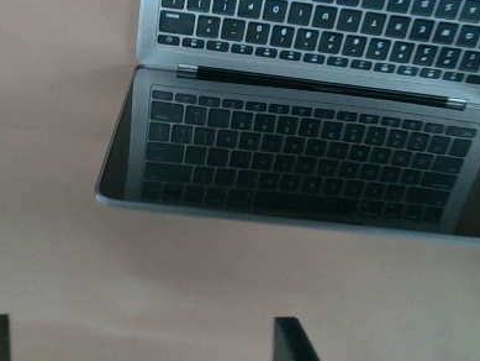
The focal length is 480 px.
**Question:** Is the laptop at column 336, row 31 positioned less than 15 cm from the arm's fingertips?
**Answer:** No.

